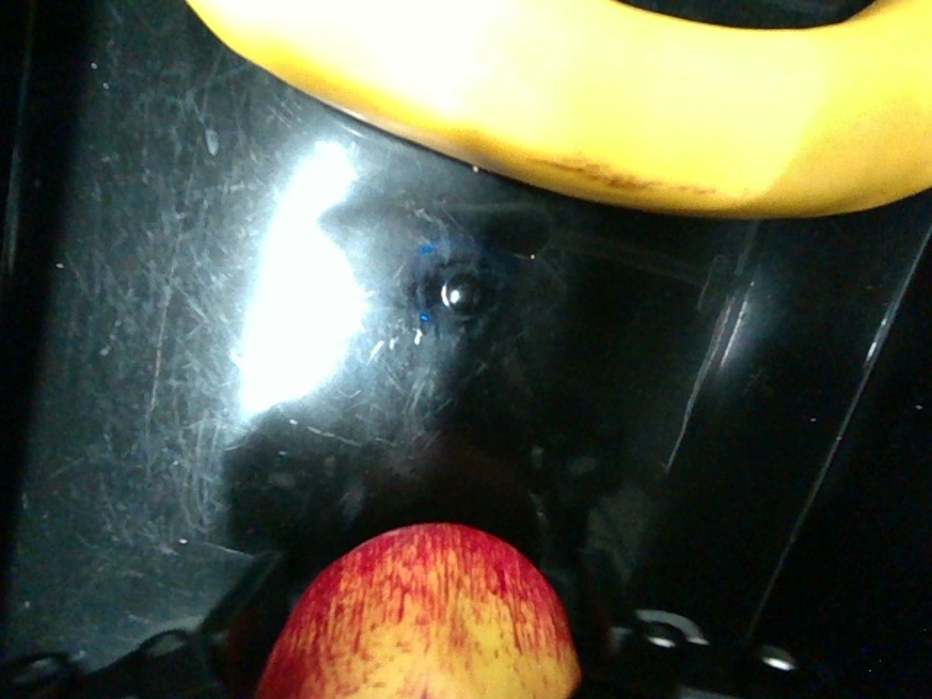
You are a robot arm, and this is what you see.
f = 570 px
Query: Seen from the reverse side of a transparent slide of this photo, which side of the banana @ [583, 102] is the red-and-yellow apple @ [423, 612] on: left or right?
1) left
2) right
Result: 2)
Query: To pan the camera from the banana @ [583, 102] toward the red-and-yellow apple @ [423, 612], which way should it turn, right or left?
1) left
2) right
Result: 1)
